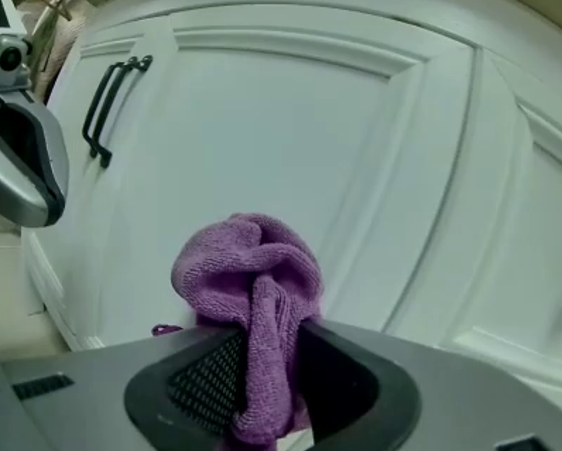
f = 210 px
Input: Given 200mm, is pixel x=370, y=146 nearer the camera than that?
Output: Yes
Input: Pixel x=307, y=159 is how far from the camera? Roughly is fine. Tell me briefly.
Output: Looks like 124mm.
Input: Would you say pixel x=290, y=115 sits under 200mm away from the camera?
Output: Yes
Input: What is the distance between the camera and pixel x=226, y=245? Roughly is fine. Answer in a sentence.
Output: Its depth is about 99mm.
